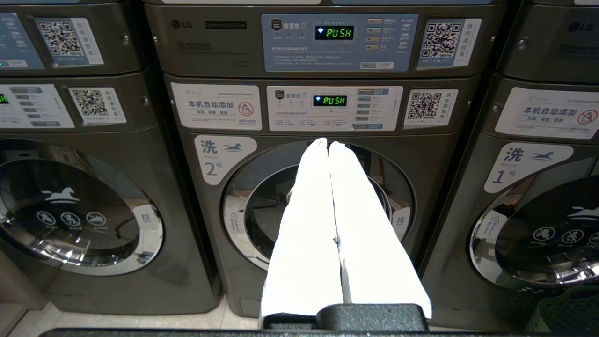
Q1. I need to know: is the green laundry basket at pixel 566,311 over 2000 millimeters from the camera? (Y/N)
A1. N

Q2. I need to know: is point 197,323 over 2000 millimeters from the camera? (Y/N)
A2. N

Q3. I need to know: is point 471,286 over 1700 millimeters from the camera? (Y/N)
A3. N

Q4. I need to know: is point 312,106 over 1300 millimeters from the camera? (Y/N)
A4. N

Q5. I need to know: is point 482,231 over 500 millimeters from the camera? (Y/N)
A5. Y

